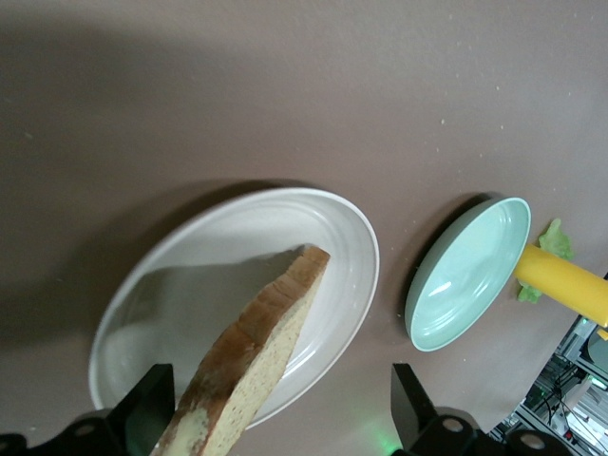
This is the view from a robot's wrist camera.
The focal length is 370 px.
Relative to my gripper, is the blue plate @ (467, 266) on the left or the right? Right.
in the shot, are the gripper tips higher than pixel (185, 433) Yes.
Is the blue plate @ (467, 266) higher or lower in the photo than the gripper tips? Higher.
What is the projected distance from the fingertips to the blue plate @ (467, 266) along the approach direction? Approximately 27.0 centimetres.
